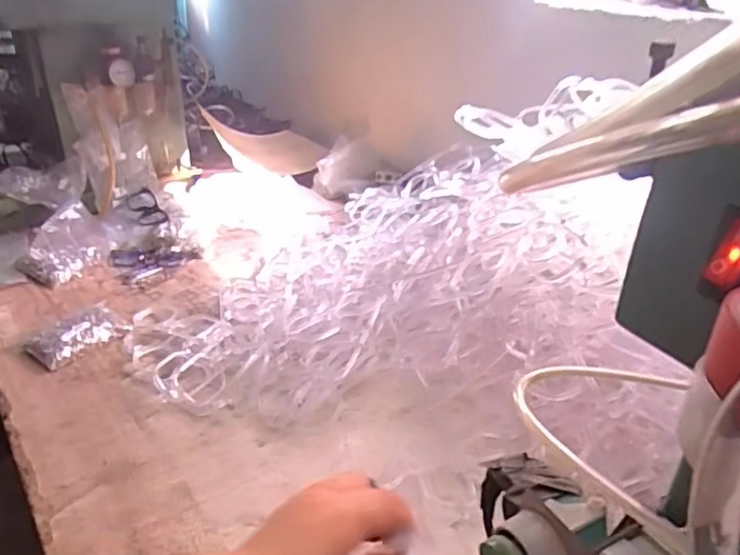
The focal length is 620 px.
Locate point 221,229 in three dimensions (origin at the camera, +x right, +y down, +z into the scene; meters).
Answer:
(-0.276, -0.090, 1.143)

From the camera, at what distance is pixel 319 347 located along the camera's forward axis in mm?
727

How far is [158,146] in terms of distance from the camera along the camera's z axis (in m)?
1.129

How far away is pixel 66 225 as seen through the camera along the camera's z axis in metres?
0.983

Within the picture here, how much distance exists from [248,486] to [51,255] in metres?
0.561

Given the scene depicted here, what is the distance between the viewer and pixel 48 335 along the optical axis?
75.4cm

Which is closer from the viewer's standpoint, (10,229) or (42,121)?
(10,229)

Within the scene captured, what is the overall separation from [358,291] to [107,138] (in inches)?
23.14

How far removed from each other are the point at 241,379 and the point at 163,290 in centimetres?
26.7

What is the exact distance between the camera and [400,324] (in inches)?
30.06

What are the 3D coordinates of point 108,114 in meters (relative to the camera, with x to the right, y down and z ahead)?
(-0.447, -0.279, 1.046)

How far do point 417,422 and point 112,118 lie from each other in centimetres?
75.6

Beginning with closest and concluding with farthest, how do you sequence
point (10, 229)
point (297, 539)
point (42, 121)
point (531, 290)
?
point (297, 539) < point (531, 290) < point (10, 229) < point (42, 121)

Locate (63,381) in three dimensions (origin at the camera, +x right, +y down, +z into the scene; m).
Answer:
(-0.368, 0.125, 0.721)

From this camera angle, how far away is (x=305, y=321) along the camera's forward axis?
2.401 feet

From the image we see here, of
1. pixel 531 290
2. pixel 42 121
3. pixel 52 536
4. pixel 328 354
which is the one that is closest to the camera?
pixel 52 536

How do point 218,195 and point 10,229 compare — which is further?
point 218,195

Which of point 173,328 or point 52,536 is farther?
point 173,328

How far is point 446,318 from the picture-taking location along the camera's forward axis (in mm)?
707

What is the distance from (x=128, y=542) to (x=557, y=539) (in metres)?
0.448

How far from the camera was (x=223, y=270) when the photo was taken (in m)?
1.005

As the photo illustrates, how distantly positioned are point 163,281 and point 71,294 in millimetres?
134

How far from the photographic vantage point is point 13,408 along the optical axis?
676 mm
